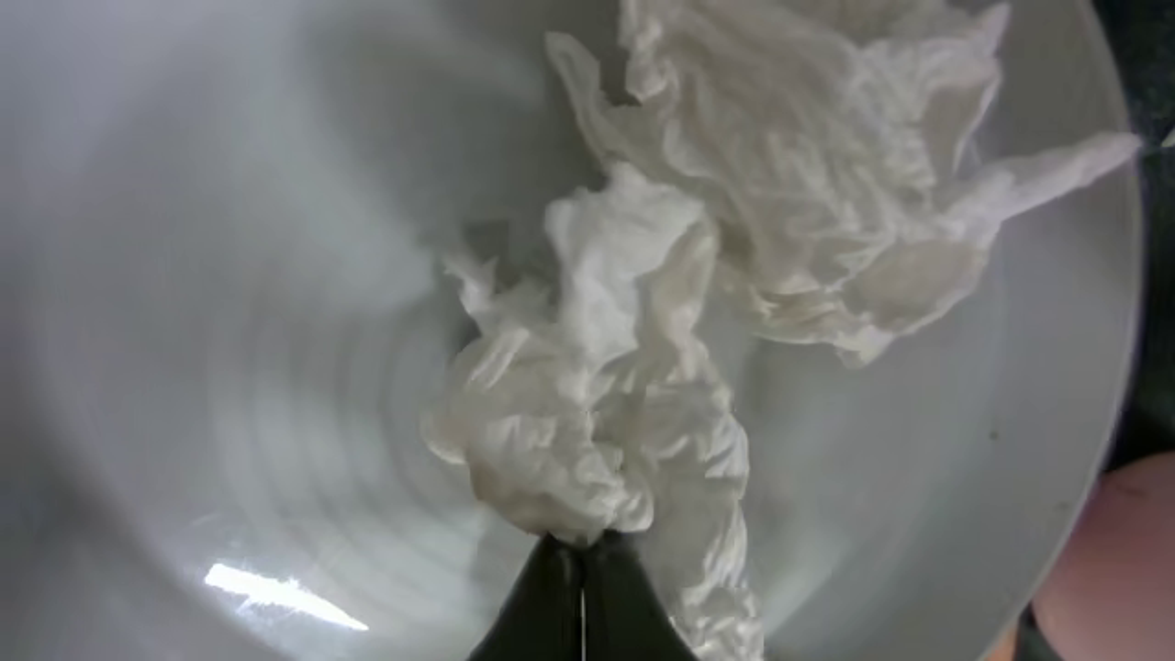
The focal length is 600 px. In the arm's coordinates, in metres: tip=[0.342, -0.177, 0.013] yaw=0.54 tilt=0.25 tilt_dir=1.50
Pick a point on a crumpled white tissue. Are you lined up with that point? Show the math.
Crumpled white tissue: at (595, 395)
Going straight down, the gripper lands at: (570, 486)
Error right in the image ≈ 0.003 m
Error up in the image ≈ 0.023 m
Image right, in the arm's axes = (cos(yaw), sin(yaw)) = (cos(0.54), sin(0.54)) = (0.858, 0.514)
Image up, in the arm's axes = (-sin(yaw), cos(yaw)) = (-0.514, 0.858)
Move = error right · image right + error up · image up = 0.003 · (0.858, 0.514) + 0.023 · (-0.514, 0.858) = (-0.009, 0.021) m
Goal = tip + move = (0.342, -0.177) + (-0.009, 0.021) = (0.333, -0.156) m
Length of the move = √((-0.009)² + 0.021²) = 0.023 m
Lined up (within 0.02 m)? 0.023 ≥ 0.02, so no
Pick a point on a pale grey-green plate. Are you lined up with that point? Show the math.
Pale grey-green plate: at (202, 313)
Going straight down, the gripper lands at: (570, 486)
Error right in the image ≈ -0.058 m
Error up in the image ≈ 0.036 m
Image right, in the arm's axes = (cos(yaw), sin(yaw)) = (cos(0.54), sin(0.54)) = (0.858, 0.514)
Image up, in the arm's axes = (-sin(yaw), cos(yaw)) = (-0.514, 0.858)
Move = error right · image right + error up · image up = -0.058 · (0.858, 0.514) + 0.036 · (-0.514, 0.858) = (-0.068, 0.001) m
Goal = tip + move = (0.342, -0.177) + (-0.068, 0.001) = (0.274, -0.176) m
Length of the move = √((-0.068)² + 0.001²) = 0.068 m
Lined up (within 0.02 m)? 0.068 ≥ 0.02, so no
